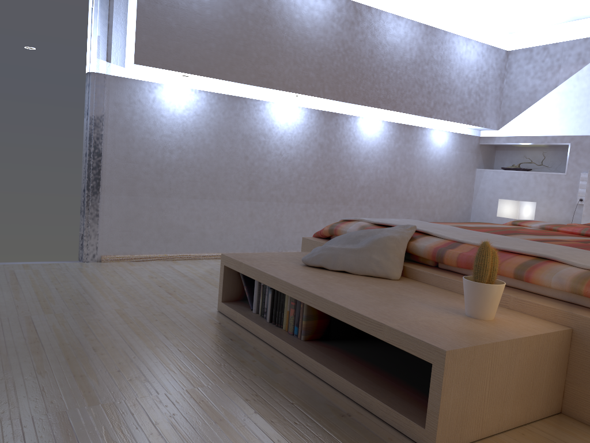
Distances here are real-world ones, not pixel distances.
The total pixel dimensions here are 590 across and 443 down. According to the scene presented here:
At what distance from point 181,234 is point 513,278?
8.48ft

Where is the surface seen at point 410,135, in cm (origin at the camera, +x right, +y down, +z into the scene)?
(116, -86, 511)

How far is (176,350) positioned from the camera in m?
2.07

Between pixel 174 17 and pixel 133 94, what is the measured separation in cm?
60

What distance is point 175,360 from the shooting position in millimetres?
1971

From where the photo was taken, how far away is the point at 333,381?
184 cm

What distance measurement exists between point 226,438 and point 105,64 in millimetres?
2869

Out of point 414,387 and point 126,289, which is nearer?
point 414,387

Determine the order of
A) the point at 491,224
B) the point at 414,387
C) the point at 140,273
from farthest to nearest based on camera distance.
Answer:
the point at 491,224
the point at 140,273
the point at 414,387

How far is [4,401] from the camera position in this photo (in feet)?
5.07

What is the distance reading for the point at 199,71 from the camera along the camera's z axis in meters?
3.63

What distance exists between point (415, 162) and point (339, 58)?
1.47m

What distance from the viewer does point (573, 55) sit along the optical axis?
482 cm

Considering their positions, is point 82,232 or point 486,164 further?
point 486,164

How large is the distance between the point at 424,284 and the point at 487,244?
0.59 metres

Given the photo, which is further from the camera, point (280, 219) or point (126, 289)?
point (280, 219)

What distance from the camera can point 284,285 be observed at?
2.13 metres

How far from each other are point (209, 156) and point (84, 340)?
214 centimetres

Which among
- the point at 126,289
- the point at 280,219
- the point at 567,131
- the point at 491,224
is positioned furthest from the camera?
the point at 567,131

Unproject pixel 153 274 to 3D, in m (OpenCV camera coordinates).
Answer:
(-0.94, 0.35, 3.41)

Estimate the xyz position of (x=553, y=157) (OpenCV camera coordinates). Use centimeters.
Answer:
(267, -66, 528)

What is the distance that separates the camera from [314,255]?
2.48 m

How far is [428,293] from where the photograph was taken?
2117 millimetres
